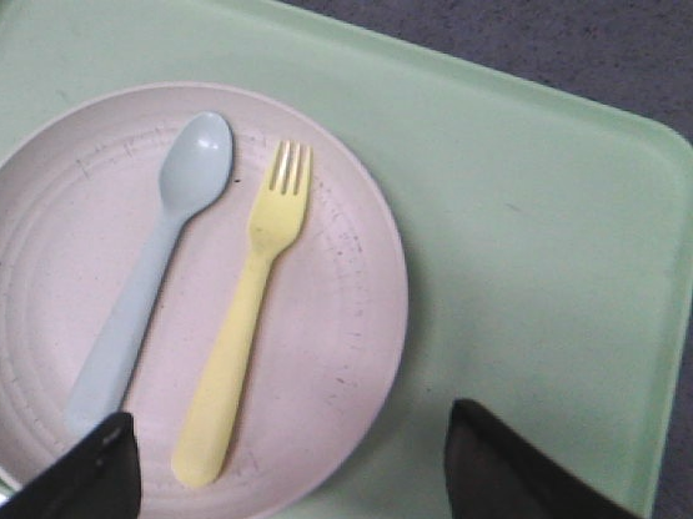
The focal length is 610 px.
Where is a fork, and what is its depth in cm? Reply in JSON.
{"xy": [281, 202], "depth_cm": 28.9}
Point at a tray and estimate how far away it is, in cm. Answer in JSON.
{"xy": [541, 200], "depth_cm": 30.2}
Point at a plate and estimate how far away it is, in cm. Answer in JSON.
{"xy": [53, 230], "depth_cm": 28.8}
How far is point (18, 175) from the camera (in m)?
0.277
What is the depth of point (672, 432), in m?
0.276
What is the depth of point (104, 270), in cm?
28.5
